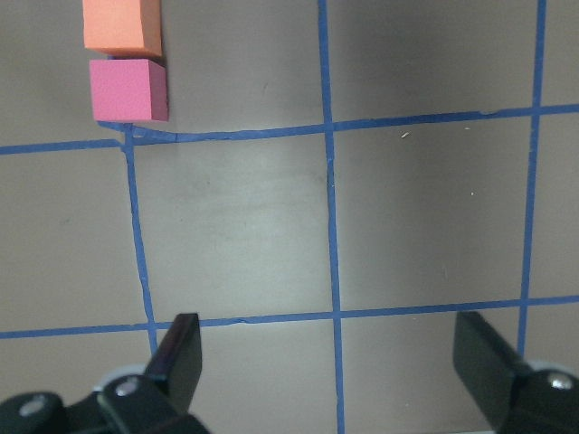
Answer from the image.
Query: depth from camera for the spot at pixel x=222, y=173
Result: 50.5 centimetres.
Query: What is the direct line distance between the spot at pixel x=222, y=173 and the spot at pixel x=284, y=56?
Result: 15.1 centimetres.
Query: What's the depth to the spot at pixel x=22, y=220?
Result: 51.9 centimetres.
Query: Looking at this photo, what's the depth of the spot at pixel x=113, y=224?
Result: 52.0 centimetres.
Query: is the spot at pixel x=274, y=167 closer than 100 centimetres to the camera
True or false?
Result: True.
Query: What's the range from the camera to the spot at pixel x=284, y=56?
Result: 47.4 centimetres.
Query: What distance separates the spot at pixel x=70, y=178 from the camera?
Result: 50.7 centimetres.
